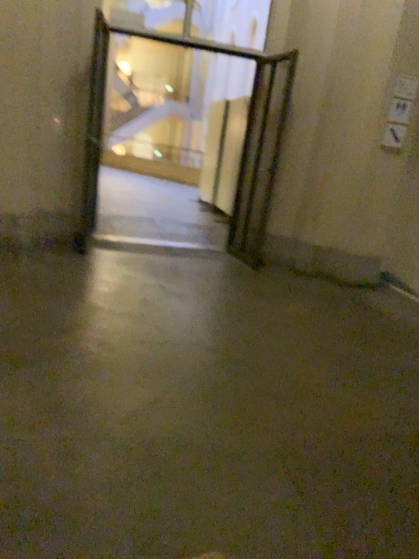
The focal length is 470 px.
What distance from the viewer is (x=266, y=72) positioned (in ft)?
15.5

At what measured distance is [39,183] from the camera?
438 centimetres

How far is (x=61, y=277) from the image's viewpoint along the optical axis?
3.70 meters

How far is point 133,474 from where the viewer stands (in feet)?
5.64

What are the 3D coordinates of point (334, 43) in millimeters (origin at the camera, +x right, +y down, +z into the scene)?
(1218, -2233, 4562)

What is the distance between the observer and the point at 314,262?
491 centimetres

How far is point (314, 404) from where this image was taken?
2406 mm

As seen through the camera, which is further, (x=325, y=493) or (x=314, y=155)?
(x=314, y=155)

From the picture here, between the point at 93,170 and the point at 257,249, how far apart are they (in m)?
1.84

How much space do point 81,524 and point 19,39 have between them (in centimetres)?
377

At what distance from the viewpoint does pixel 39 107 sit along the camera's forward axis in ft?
13.8

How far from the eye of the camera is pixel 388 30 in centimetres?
422

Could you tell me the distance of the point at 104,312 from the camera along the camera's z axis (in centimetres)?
315

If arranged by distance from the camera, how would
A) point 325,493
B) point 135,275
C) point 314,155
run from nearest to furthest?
point 325,493, point 135,275, point 314,155

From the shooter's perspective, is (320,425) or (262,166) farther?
(262,166)

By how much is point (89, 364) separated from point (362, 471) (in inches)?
55.0

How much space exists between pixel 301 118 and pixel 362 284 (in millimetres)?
1806

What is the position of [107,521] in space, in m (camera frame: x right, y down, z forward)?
(-0.33, 0.80, 1.50)

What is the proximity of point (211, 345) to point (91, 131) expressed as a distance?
2.56 m

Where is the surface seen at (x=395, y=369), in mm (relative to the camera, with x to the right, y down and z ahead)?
(1195, 613, 3008)

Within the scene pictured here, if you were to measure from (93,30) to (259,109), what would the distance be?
5.92 feet

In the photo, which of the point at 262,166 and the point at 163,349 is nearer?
the point at 163,349

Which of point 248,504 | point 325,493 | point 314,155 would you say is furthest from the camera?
point 314,155
